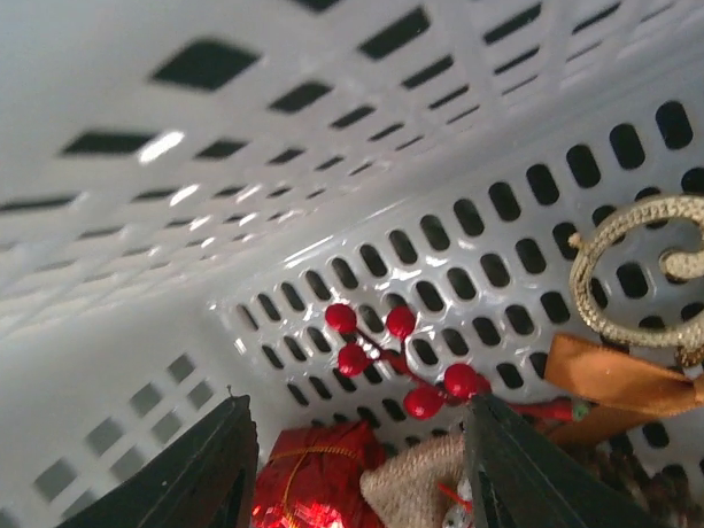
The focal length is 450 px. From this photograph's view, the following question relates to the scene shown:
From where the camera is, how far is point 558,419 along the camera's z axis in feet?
0.404

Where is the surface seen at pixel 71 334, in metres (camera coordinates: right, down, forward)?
(-0.073, 0.018, 0.115)

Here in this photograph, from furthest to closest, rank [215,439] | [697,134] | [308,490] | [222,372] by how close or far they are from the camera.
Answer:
[222,372] → [308,490] → [697,134] → [215,439]

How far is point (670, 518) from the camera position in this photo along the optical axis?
0.111m

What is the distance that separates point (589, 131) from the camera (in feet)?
0.332

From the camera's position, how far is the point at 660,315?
11.1cm

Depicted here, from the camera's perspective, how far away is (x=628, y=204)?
0.103 metres

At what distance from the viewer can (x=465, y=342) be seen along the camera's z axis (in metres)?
0.130

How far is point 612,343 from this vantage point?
11.5 cm

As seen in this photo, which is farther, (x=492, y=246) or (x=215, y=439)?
(x=492, y=246)

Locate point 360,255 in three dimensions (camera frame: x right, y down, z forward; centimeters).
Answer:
(0.2, -0.2, 12.8)

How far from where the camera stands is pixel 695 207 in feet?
0.320

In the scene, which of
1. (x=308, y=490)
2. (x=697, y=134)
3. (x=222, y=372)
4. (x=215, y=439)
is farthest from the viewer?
(x=222, y=372)

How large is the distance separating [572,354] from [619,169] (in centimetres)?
4.6

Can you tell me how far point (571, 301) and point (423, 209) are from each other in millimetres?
45

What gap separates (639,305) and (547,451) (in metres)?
0.065

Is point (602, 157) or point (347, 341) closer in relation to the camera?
point (602, 157)

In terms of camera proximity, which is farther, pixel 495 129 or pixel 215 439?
pixel 495 129

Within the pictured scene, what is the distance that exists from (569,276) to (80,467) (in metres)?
0.130

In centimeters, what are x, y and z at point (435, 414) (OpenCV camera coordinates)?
(2.6, 4.8, 14.2)

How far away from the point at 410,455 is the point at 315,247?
0.215ft

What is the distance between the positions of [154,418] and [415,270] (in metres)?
0.084

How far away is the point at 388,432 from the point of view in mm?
150
